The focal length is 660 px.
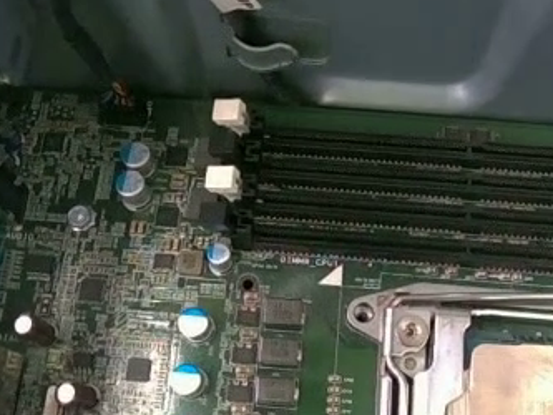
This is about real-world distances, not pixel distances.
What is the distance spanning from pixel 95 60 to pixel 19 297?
0.221ft

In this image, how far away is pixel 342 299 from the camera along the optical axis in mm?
178

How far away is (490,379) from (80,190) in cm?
12.5

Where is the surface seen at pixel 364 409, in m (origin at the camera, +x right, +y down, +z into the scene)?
(0.023, 0.053, 0.167)

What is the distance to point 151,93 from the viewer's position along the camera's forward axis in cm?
20.7

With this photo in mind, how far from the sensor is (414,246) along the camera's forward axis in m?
0.18

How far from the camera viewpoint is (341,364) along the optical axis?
0.563 ft

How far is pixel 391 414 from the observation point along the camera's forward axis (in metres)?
0.16

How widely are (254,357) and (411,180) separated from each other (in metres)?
0.07

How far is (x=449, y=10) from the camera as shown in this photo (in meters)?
0.16

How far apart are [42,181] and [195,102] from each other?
5.0cm

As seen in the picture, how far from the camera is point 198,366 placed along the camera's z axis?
17.2cm

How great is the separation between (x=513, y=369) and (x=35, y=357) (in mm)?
126

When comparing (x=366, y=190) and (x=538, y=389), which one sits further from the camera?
(x=366, y=190)

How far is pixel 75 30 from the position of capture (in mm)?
167

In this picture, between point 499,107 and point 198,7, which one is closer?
point 198,7

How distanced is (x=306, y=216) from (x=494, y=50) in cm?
6.6

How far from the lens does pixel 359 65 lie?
19.1 cm

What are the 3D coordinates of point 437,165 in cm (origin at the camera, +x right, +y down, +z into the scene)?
(4.7, -1.2, 19.0)

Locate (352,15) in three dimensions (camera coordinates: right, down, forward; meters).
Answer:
(0.020, -0.048, 0.171)
